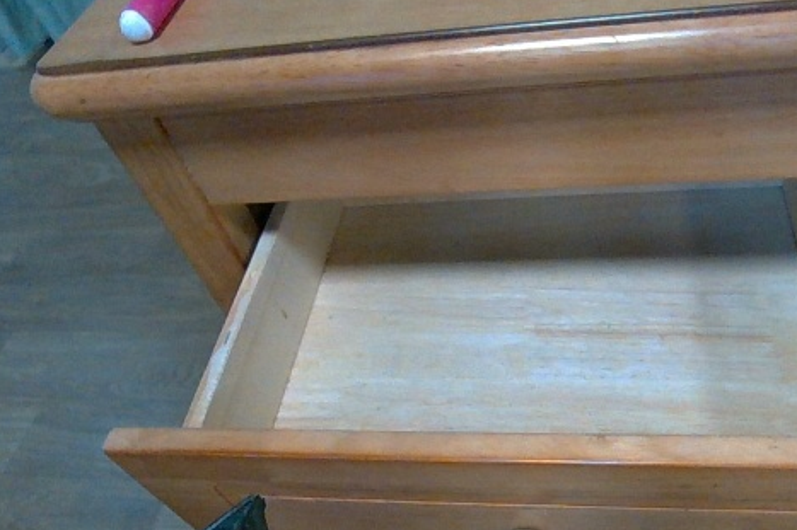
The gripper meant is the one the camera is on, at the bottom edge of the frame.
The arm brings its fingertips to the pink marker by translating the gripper 16.8 cm to the left, 5.5 cm up and 29.6 cm forward.
